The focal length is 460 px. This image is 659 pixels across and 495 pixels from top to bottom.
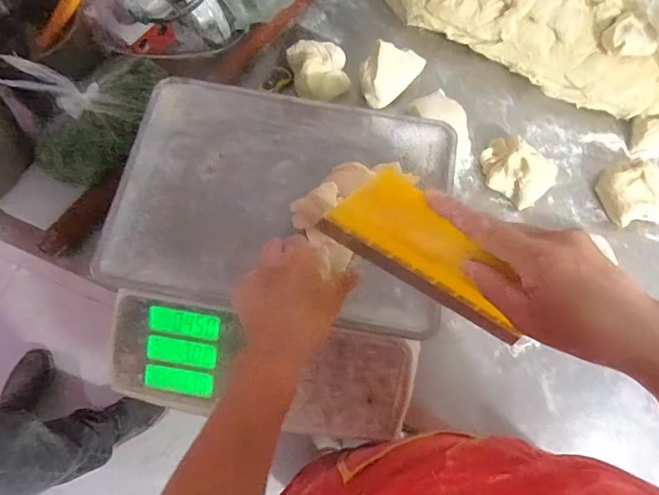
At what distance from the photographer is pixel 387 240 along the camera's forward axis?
0.373 m

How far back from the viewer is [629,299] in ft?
0.890

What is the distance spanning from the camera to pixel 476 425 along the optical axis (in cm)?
54.4

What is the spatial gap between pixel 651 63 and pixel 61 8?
74.3cm

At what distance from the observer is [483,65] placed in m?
0.660

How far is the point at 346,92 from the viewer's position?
652 mm

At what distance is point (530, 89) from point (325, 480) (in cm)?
57.2

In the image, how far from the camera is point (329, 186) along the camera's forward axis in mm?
446

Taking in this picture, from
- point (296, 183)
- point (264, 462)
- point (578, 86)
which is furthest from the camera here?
point (578, 86)

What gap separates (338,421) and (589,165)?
1.558ft

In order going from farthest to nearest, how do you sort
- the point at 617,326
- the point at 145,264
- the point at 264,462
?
the point at 145,264 → the point at 264,462 → the point at 617,326

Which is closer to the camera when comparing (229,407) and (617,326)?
(617,326)

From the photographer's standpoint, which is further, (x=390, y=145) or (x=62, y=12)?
(x=62, y=12)

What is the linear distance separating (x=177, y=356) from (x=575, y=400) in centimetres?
44.5

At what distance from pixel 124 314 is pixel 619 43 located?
667 millimetres

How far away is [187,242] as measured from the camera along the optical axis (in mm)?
464

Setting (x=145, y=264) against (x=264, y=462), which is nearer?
(x=264, y=462)

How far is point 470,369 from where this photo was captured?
0.547 meters

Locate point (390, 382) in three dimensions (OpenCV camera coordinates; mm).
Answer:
(61, 136, 463)

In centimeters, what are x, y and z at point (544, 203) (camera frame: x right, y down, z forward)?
(28.1, -5.7, 59.9)

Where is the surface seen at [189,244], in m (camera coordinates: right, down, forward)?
(-0.141, -0.003, 0.463)

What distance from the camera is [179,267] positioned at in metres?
0.451

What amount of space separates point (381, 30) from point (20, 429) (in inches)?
33.05
